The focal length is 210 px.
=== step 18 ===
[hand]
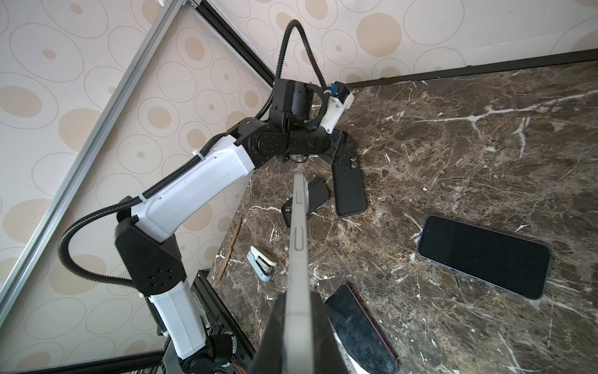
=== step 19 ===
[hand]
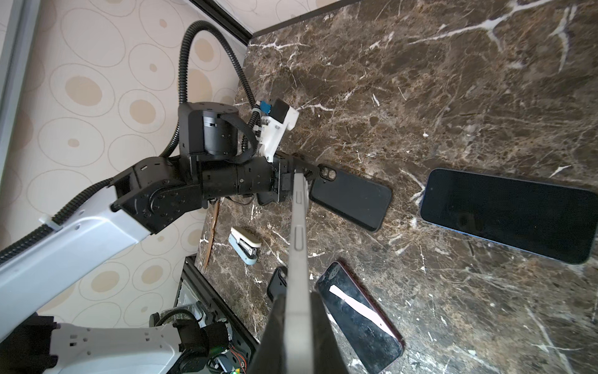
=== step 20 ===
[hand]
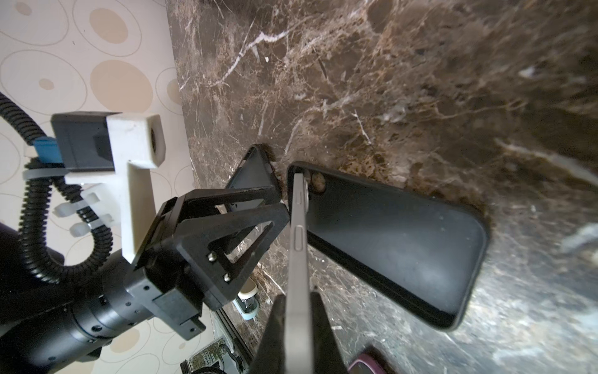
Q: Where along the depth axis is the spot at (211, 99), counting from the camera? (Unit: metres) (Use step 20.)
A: The spot at (211, 99) sits about 0.340 meters away.
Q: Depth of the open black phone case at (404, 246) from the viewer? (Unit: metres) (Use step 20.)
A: Roughly 0.139 meters from the viewpoint.
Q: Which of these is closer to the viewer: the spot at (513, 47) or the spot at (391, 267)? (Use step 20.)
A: The nearer one is the spot at (513, 47).
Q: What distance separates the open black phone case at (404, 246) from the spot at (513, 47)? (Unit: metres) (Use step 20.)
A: 0.108 meters or so.
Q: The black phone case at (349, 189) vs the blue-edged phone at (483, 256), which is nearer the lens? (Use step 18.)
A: The blue-edged phone is closer.
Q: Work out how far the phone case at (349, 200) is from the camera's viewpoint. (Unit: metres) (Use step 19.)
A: About 0.369 meters from the camera.
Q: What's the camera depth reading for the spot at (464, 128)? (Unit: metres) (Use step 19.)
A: It's 0.279 meters away.
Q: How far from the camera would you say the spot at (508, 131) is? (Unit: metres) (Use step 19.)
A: The spot at (508, 131) sits about 0.251 meters away.
